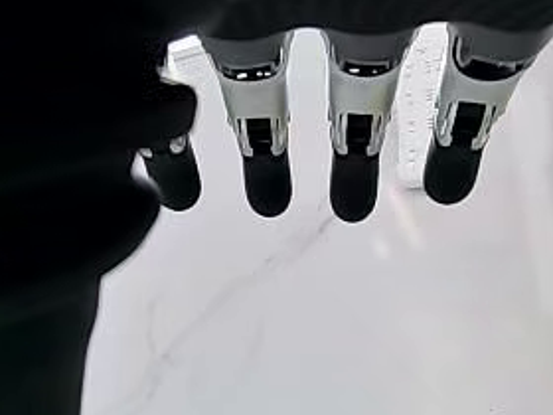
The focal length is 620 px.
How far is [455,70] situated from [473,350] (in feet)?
2.060

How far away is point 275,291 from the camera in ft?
2.678

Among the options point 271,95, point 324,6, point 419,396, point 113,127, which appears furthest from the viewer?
point 419,396

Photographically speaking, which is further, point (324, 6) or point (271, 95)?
point (271, 95)

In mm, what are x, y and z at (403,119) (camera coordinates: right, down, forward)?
(165, -110, 815)

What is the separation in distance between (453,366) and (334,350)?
145 millimetres

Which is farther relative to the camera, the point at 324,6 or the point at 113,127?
the point at 324,6

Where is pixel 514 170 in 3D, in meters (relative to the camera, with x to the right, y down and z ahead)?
(0.290, -0.043, 0.758)

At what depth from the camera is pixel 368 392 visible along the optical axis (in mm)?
724

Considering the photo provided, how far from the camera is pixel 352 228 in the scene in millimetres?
810

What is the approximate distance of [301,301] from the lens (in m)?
0.798

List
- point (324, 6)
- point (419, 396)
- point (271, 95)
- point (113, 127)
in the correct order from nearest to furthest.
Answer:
point (113, 127)
point (324, 6)
point (271, 95)
point (419, 396)

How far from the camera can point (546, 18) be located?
9.3cm

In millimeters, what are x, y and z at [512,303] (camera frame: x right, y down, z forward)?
(274, 111, 703)

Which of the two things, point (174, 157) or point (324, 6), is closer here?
point (324, 6)

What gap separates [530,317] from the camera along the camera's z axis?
0.689m

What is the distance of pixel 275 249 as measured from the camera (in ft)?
2.752

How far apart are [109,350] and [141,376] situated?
68 millimetres

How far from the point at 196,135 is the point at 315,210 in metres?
0.236

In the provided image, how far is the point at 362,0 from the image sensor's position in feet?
0.288

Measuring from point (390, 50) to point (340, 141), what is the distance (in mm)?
51

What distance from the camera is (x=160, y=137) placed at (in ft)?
0.223

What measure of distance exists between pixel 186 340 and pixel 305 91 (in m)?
0.389
